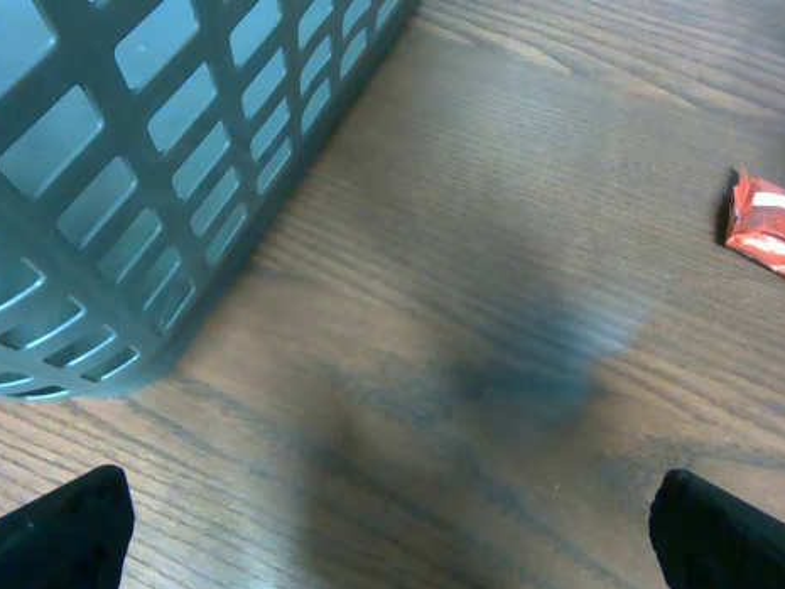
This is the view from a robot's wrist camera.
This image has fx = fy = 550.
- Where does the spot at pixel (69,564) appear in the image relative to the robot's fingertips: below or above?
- below
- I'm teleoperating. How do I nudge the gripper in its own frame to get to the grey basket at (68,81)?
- left: 0.062 m, up: 0.065 m, forward: 0.045 m
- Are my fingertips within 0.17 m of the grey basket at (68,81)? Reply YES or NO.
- YES
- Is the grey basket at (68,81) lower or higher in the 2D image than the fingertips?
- higher
